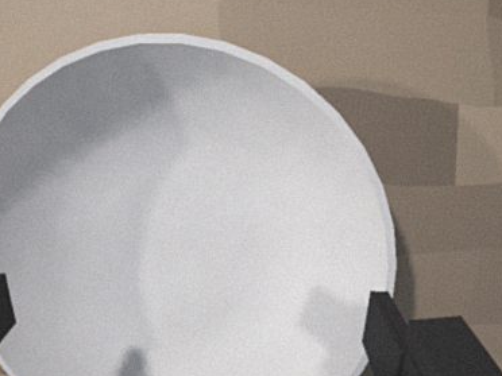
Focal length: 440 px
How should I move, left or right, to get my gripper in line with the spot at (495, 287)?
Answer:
right
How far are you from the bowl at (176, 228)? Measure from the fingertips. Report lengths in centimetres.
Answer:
5.9 cm
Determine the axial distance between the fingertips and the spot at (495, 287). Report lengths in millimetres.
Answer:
57 mm
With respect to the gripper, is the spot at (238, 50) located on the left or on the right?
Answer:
right
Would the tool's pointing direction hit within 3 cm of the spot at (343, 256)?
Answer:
no
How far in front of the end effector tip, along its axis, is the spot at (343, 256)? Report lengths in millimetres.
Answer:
41 mm
